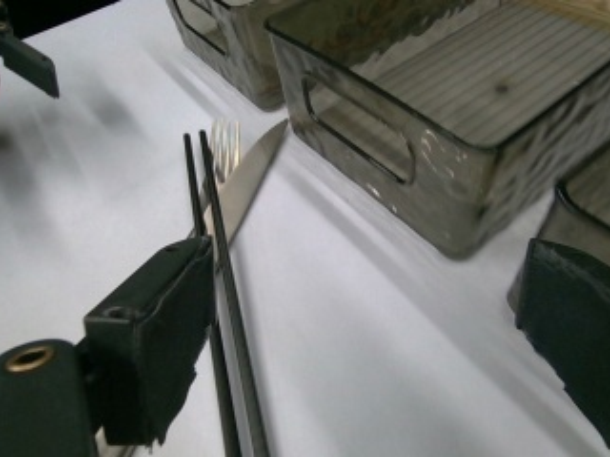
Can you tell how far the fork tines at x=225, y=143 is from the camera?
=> 0.291 metres
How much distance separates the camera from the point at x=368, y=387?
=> 0.176 metres
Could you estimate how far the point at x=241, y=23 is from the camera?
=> 0.252 metres
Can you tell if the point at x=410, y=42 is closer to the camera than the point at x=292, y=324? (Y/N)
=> N
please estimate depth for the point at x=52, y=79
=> 0.272 metres
